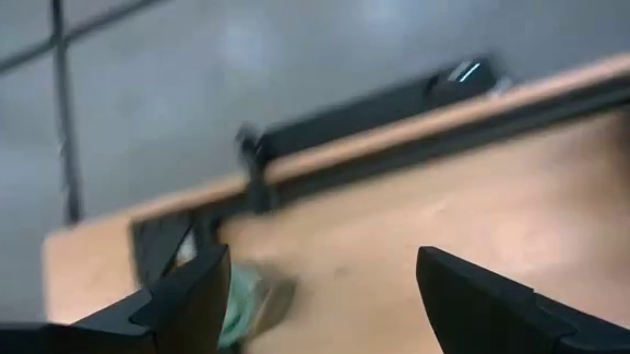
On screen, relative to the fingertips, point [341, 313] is lower.
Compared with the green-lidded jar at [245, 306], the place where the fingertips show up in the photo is higher.
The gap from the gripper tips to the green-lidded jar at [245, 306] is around 16 centimetres.
